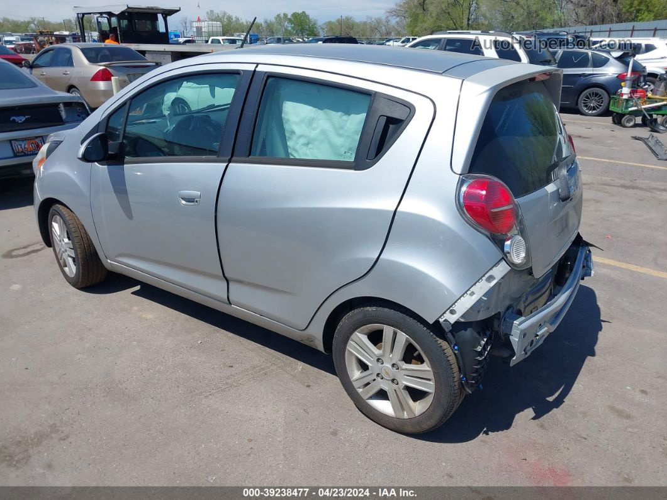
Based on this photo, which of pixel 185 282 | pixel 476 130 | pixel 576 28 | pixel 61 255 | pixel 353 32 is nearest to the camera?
pixel 476 130

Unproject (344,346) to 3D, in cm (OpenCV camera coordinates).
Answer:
(6, 51, 294)

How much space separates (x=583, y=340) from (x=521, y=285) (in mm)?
1484

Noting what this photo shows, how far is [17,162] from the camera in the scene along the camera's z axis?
6.29 m

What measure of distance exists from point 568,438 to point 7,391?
10.4 ft

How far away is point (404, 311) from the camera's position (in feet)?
8.68

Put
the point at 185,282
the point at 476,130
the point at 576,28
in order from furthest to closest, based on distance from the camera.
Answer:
the point at 576,28
the point at 185,282
the point at 476,130

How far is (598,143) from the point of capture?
1070cm

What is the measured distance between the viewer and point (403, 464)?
2.74 metres

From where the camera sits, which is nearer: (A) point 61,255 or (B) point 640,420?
(B) point 640,420

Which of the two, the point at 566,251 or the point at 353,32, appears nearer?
the point at 566,251

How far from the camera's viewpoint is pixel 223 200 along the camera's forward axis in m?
3.14

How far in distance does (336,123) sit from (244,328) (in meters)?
1.76

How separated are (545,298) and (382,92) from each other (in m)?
1.41

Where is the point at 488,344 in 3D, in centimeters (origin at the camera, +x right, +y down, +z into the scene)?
(73, 44, 261)

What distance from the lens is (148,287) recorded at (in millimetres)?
4578

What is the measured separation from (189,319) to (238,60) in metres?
1.88

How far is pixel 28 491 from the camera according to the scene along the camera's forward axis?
2.56 meters

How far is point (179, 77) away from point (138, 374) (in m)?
1.88

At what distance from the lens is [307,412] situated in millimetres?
3100

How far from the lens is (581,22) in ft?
145

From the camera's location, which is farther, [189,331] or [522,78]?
[189,331]

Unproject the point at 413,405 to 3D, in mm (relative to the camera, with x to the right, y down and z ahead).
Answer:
(411, 797, 2842)
